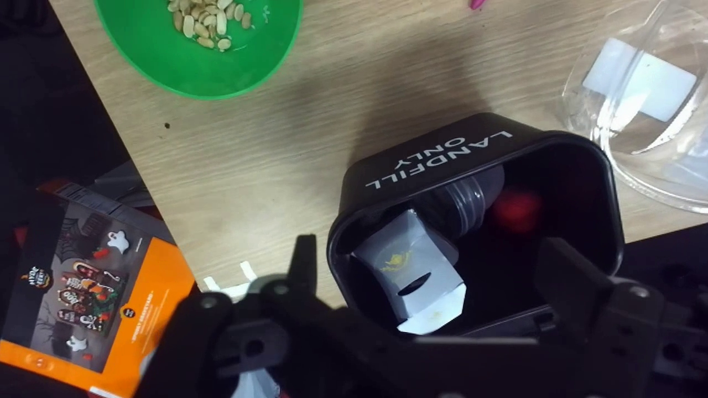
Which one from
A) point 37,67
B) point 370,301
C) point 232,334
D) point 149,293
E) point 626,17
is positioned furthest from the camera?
point 37,67

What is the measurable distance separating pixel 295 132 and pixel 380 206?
7.21 inches

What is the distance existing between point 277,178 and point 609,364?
1.229ft

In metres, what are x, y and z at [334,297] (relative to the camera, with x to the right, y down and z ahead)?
(-0.024, 0.116, 0.482)

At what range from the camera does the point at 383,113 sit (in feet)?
1.303

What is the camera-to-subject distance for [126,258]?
61.2 centimetres

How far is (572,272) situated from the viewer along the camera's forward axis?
136 millimetres

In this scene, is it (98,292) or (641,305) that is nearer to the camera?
(641,305)

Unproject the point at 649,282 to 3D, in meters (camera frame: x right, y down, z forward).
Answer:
(0.929, 0.260, 1.282)

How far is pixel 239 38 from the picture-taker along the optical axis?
36.7cm

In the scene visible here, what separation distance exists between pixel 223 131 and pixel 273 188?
0.250 feet

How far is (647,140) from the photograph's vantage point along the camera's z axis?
0.411 meters

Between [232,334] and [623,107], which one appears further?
[623,107]

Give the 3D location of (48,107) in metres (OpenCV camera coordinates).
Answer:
(-0.843, -0.256, 1.121)

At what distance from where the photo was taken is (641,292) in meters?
0.115

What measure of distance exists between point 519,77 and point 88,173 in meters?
1.236

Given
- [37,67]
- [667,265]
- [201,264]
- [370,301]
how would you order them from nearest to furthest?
[370,301] < [201,264] < [37,67] < [667,265]

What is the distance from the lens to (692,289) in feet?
4.225

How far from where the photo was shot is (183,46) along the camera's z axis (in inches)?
13.81

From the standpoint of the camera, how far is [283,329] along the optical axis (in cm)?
10.5

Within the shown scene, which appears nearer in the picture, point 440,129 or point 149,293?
point 440,129

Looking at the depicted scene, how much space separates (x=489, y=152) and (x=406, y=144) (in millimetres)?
123

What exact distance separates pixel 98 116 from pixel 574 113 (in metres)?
1.193
